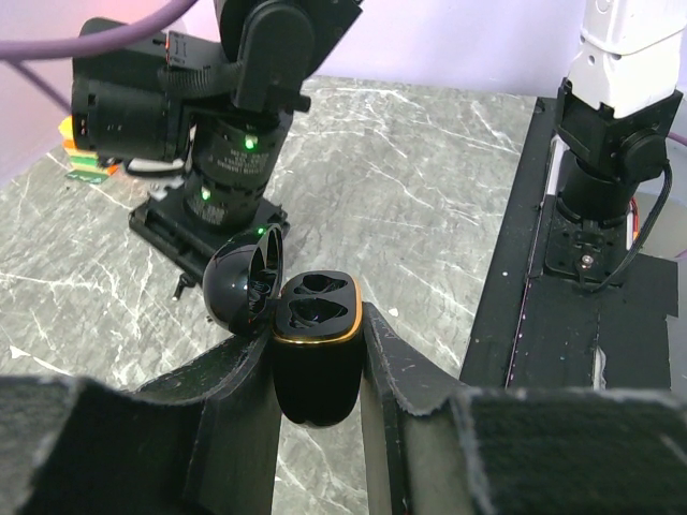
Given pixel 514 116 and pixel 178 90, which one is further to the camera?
pixel 514 116

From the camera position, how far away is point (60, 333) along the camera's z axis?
1.425ft

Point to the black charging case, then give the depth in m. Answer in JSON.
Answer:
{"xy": [313, 348], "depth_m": 0.105}

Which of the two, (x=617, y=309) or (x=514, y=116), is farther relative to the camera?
(x=514, y=116)

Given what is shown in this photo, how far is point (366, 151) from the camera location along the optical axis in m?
0.574

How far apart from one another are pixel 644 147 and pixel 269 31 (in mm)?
308

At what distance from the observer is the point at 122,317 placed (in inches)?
17.25

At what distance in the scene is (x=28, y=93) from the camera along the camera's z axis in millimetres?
636

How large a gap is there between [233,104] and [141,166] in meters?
0.129

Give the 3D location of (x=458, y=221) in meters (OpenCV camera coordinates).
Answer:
(0.131, -0.043, 0.471)

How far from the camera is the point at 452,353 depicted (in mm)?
368

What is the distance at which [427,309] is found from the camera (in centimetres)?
40.1

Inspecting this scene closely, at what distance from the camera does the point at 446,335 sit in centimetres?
38.0

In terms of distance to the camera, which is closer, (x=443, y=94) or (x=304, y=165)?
(x=304, y=165)

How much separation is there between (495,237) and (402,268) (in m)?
0.108

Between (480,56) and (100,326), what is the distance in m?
0.647

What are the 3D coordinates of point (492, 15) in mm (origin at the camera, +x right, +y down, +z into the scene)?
(218, -355, 604)

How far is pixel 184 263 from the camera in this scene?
328 mm
